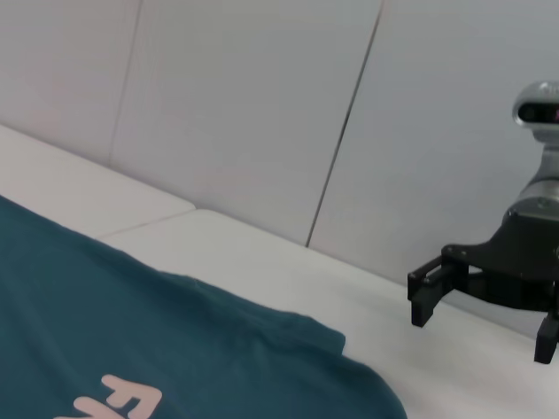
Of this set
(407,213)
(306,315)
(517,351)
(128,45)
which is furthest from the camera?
(128,45)

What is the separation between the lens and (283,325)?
554 millimetres

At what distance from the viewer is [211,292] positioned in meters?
0.57

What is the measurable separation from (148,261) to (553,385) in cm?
47.9

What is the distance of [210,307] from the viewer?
0.53 m

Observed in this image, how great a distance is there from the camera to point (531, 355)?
68.9 cm

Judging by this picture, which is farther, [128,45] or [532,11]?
[128,45]

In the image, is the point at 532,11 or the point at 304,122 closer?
the point at 532,11

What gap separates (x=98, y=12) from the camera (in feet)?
2.96

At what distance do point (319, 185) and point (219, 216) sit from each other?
169mm

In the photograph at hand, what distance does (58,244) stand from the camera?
0.58 metres

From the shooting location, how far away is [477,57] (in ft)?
2.38

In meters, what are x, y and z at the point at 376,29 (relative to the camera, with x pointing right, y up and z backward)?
(0.136, 0.252, -0.763)

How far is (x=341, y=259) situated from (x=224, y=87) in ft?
1.07

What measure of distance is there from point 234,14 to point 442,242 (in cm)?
46.1

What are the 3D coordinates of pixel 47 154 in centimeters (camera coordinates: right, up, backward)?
(-38.6, 9.1, -90.1)

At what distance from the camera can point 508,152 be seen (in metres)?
0.73
